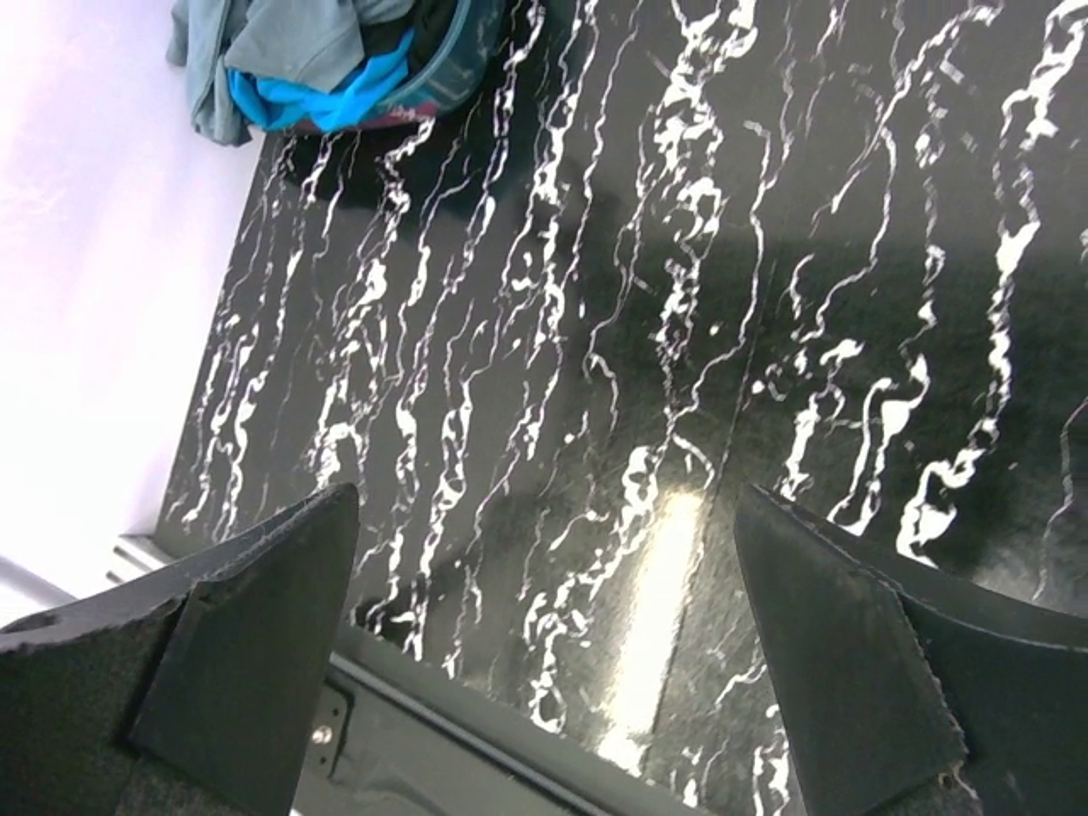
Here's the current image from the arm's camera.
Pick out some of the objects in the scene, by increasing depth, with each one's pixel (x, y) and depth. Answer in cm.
gray cloth: [317, 45]; 49.7 cm
bright blue cloth: [271, 104]; 56.2 cm

